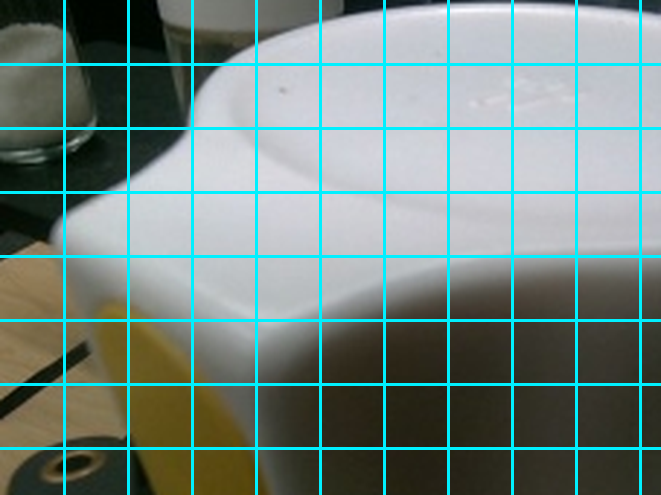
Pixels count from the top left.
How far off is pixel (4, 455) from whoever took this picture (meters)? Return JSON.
{"estimate_m": 0.424}
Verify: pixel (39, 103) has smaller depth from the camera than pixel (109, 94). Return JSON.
{"estimate": true}
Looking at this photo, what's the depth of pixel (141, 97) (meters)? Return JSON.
{"estimate_m": 0.380}
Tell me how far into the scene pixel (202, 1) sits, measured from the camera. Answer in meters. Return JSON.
{"estimate_m": 0.190}
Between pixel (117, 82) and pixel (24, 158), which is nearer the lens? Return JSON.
{"estimate": "pixel (24, 158)"}
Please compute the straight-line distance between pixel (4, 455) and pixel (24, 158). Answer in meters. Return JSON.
{"estimate_m": 0.217}
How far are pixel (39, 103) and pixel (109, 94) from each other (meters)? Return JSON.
{"estimate_m": 0.092}
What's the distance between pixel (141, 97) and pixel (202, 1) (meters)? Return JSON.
{"estimate_m": 0.202}
